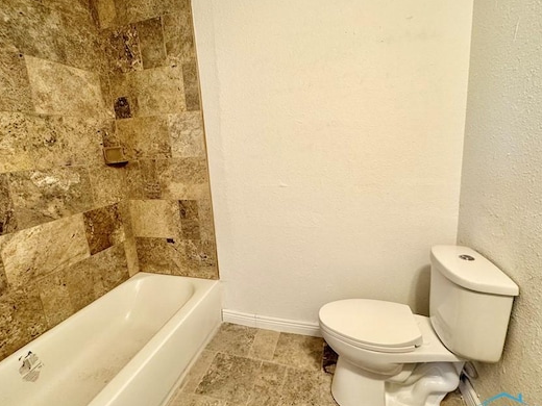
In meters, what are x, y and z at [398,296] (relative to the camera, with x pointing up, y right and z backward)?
(-0.51, 0.71, -1.40)

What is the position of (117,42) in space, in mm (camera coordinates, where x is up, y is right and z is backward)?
(1036, -989, -1440)

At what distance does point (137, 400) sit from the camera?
0.98 metres

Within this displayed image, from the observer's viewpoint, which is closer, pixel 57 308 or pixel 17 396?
pixel 17 396

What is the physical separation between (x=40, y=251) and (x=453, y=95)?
2171mm

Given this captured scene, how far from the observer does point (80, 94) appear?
1349 mm

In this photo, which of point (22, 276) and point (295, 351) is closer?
point (22, 276)

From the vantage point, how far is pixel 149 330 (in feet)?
5.13

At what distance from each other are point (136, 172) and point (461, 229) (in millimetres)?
1933

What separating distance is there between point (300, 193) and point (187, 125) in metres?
0.82

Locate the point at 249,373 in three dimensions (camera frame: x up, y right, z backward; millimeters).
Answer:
(-899, -121, -1315)

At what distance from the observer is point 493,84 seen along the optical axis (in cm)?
96

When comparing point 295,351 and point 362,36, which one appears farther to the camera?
point 295,351

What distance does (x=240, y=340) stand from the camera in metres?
1.54

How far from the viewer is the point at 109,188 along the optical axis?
1537mm

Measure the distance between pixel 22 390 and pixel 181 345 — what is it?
707 millimetres

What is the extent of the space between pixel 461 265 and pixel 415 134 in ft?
2.06

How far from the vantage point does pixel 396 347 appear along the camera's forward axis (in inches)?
39.1

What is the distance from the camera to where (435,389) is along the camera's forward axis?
111 centimetres

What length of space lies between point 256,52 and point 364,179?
2.98 ft

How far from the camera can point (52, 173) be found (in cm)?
122
